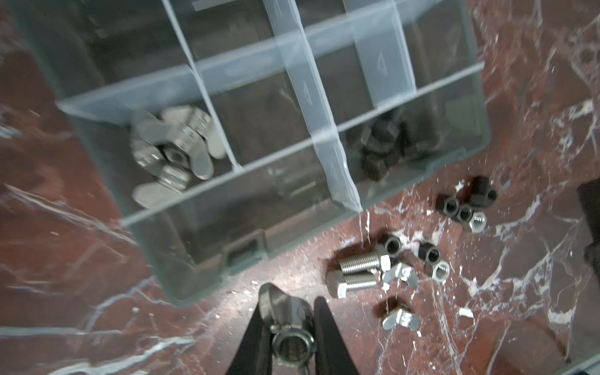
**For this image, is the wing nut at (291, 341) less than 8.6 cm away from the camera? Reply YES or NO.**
YES

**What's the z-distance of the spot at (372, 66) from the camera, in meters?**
0.195 m

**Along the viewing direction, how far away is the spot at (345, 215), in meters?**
0.174 m

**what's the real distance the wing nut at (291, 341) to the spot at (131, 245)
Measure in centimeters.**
17.8 cm

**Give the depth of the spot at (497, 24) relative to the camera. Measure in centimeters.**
25.1 cm

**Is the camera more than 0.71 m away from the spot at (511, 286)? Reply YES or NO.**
NO

